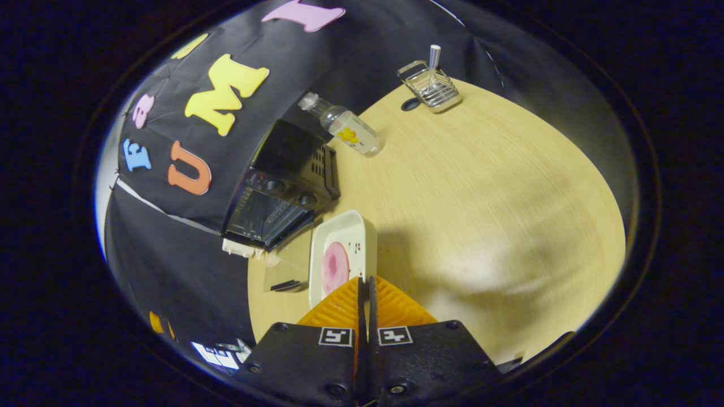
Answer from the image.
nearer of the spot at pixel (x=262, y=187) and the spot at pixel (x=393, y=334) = The spot at pixel (x=393, y=334).
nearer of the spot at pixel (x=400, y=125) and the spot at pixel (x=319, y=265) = The spot at pixel (x=319, y=265).
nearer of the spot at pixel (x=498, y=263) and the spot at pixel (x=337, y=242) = The spot at pixel (x=498, y=263).
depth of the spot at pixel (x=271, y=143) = 31.2cm.
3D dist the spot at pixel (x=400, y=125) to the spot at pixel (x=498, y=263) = 33.3cm.
